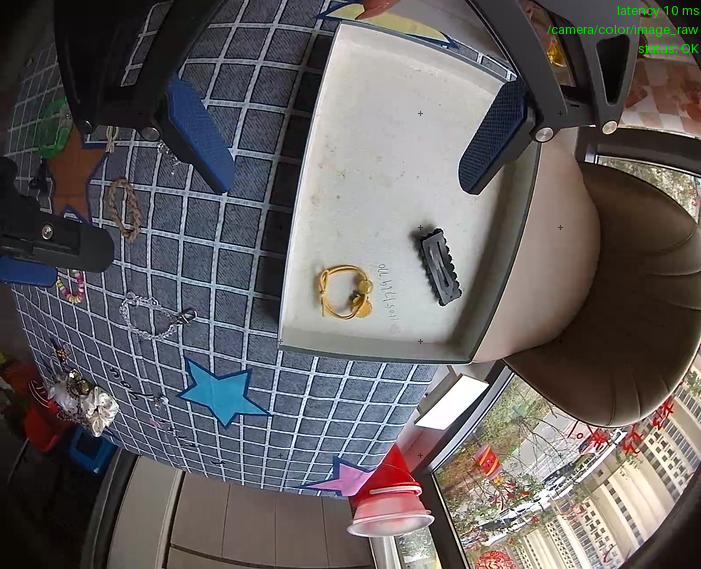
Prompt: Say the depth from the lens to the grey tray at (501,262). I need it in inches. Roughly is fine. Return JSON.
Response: {"result_in": 10}

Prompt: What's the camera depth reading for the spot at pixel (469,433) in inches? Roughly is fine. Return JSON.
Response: {"result_in": 40}

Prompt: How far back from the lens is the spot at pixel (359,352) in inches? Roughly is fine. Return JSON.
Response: {"result_in": 10}

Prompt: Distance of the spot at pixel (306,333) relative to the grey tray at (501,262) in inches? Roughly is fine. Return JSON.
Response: {"result_in": 8}

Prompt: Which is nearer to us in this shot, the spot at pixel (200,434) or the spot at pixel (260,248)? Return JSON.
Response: {"result": "spot at pixel (260,248)"}

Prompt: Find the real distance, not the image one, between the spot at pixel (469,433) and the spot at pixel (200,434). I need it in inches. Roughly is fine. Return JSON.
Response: {"result_in": 46}

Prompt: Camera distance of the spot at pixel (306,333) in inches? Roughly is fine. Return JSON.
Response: {"result_in": 10}

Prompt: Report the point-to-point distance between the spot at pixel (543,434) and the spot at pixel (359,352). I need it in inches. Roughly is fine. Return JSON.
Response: {"result_in": 37}

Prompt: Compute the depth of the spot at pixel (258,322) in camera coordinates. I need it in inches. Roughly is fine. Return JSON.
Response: {"result_in": 10}

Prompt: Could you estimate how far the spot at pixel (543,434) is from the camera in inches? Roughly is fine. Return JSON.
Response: {"result_in": 26}

